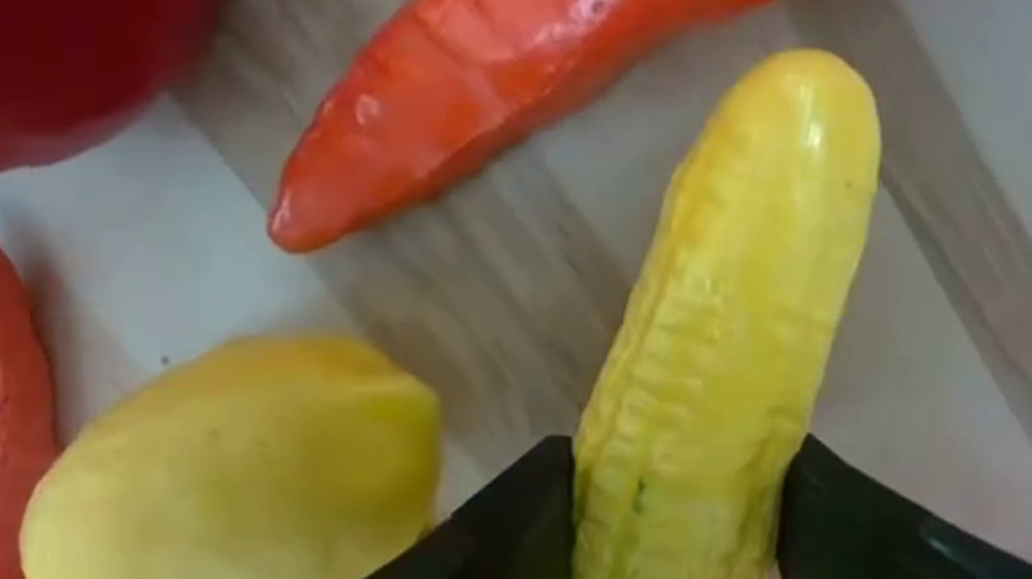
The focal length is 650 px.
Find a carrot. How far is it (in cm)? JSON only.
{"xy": [489, 59], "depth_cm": 8.5}
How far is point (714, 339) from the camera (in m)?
0.086
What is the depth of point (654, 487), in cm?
9.2
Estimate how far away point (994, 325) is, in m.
0.110
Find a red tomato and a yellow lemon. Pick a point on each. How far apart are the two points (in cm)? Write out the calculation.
Red tomato: at (75, 49), depth ~ 7.2 cm
Yellow lemon: at (243, 485), depth ~ 8.8 cm
Offset across the image ~ 5.3 cm
Depth offset = 8.8 - 7.2 = 1.6 cm
Total distance = sqrt(offset across the image**2 + depth offset**2) = sqrt(5.3**2 + 1.6**2) = 5.5 cm
